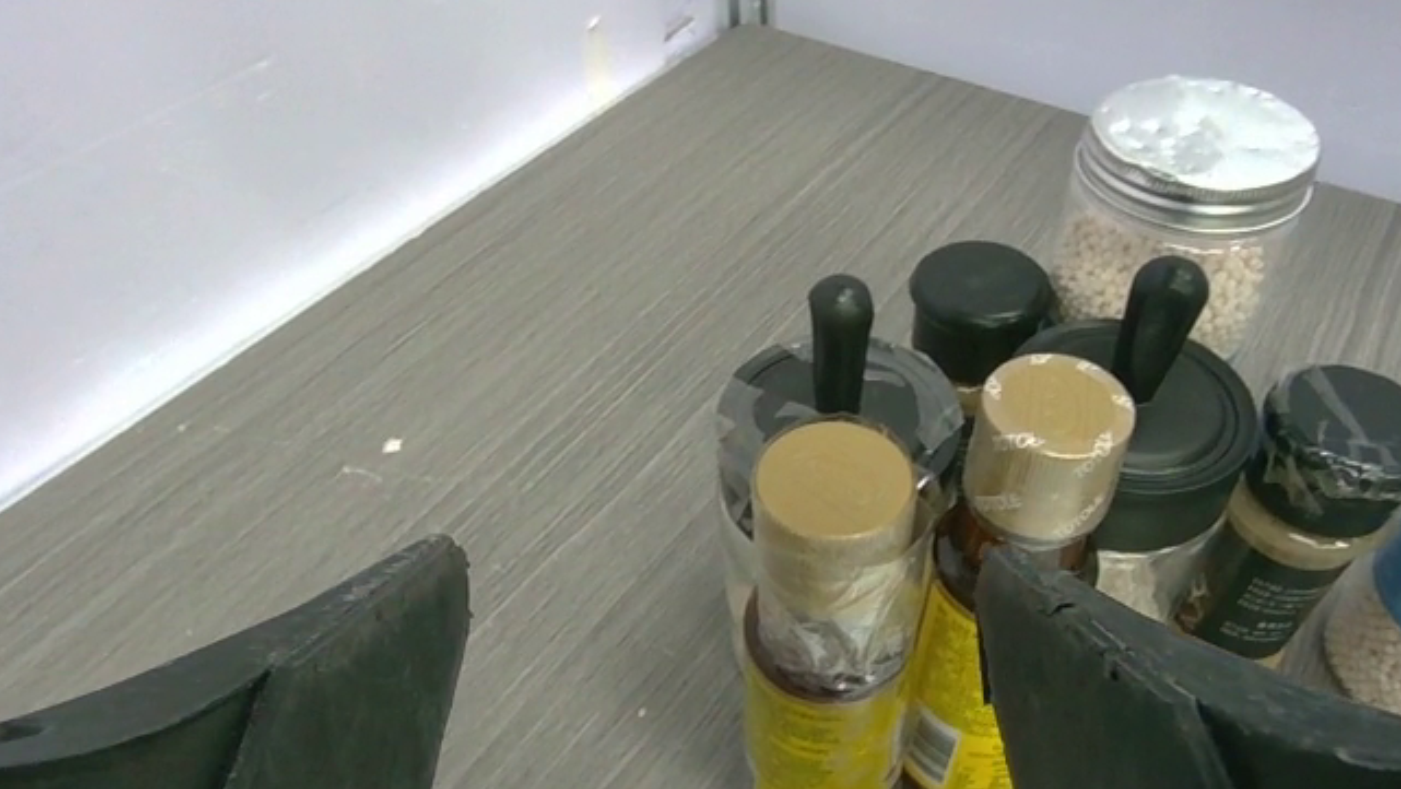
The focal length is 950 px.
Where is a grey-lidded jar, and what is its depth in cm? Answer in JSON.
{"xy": [1198, 149], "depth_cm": 23.7}
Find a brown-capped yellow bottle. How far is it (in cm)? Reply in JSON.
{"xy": [1050, 438], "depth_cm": 17.1}
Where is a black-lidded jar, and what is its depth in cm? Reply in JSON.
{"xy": [1354, 444], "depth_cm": 22.5}
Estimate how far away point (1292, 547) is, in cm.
24.6
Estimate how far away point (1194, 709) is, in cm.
8.1
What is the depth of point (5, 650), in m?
0.33
